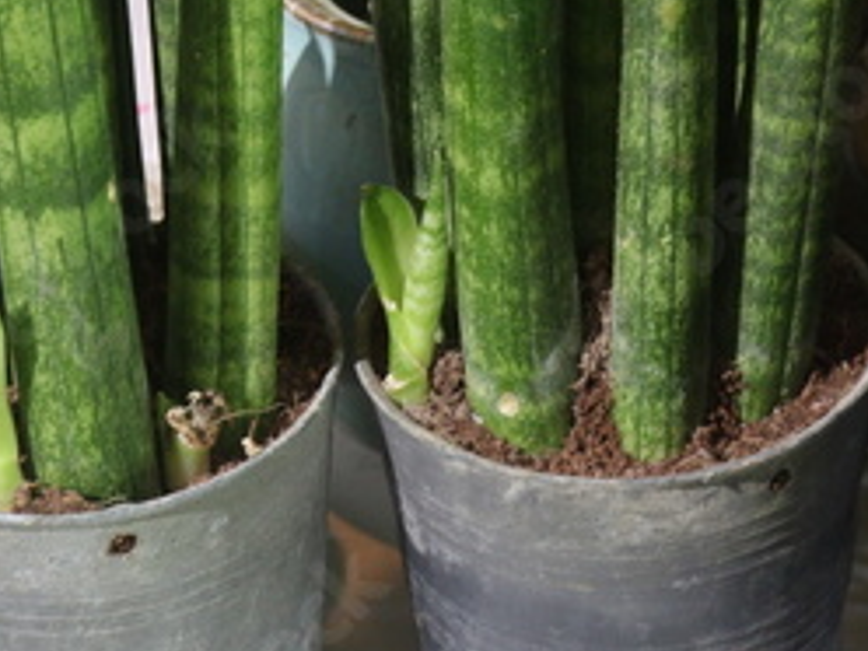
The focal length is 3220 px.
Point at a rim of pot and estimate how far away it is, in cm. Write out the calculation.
Location: (649, 477)
Endpoints: (411, 435), (866, 393)
Span in the image = sqrt((866 - 411)^2 + (435 - 393)^2) = 457 px
Actual span ≈ 10.3 cm
Distance from the camera = focal length * actual span / span in the image = 3220 * 10.3 / 457 = 72.6 cm
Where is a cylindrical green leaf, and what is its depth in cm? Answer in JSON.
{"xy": [666, 19], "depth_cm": 70.8}
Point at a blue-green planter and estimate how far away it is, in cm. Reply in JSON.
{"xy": [330, 92], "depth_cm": 85.0}
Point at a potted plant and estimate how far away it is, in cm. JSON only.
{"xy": [624, 131], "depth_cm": 72.9}
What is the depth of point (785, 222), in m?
0.738
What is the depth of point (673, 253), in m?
0.730
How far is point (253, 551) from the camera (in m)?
0.745
